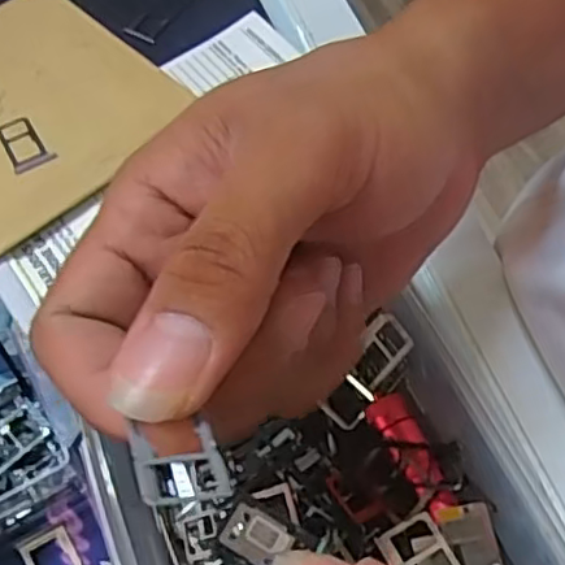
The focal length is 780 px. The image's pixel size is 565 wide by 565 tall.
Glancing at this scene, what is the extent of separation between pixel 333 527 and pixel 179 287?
0.124m

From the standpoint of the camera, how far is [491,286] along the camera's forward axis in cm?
30.2

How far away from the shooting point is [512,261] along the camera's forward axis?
0.304 m

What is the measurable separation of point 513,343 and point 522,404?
23 millimetres

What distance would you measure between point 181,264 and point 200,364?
21mm

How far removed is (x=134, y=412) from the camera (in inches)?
5.71

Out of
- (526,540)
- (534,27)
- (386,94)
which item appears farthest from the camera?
(534,27)

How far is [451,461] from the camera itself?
250 mm

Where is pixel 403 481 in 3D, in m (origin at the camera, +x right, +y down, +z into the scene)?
(0.039, 0.064, 0.253)

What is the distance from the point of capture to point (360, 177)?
169 millimetres

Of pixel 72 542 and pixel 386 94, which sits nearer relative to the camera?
pixel 386 94

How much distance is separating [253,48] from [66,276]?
8.75 inches

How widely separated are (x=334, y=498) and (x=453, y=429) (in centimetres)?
4.4

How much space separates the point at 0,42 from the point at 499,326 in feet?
0.904

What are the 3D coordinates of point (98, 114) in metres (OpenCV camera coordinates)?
(-0.083, -0.076, 0.348)

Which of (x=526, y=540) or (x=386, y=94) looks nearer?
(x=386, y=94)

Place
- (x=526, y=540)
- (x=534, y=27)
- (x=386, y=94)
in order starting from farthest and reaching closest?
(x=534, y=27)
(x=526, y=540)
(x=386, y=94)

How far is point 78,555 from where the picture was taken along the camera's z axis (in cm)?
25.9

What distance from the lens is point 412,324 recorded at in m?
0.262

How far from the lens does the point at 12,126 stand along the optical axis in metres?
0.347

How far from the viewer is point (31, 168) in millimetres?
333

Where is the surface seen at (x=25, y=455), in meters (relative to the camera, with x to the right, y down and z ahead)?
(-0.088, 0.059, 0.268)
